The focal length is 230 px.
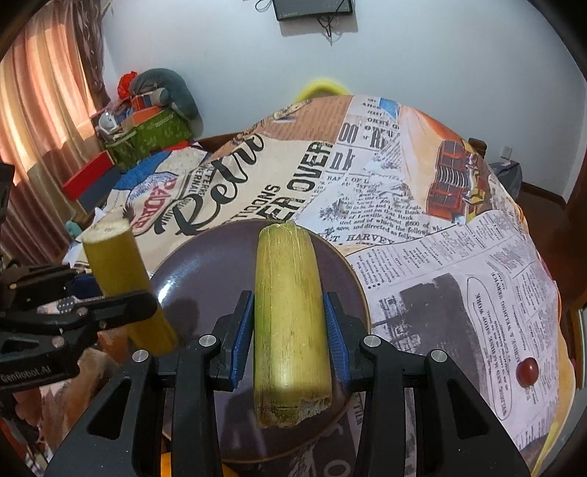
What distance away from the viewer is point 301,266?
0.116 metres

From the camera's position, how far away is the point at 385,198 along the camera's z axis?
0.258 m

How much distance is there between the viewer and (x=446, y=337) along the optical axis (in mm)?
125

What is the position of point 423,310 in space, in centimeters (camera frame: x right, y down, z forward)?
(9.6, 5.2, 14.1)

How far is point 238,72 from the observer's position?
1096mm

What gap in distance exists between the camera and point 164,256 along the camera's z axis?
0.727ft

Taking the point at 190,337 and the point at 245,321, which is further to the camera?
the point at 190,337

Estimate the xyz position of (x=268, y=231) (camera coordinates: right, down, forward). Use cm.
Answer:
(-1.5, -0.4, 13.6)

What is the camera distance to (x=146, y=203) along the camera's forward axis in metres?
0.305

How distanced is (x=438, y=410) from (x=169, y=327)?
16.3 centimetres

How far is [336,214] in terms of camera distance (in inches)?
10.17

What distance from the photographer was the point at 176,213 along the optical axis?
0.932 feet

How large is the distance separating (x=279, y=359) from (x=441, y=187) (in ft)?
0.960

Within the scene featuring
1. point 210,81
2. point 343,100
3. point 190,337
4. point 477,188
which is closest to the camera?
point 190,337

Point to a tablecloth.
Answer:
(422, 228)

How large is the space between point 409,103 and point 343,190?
1160 millimetres

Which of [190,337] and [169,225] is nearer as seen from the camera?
[190,337]

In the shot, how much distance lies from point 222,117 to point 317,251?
154.2 centimetres
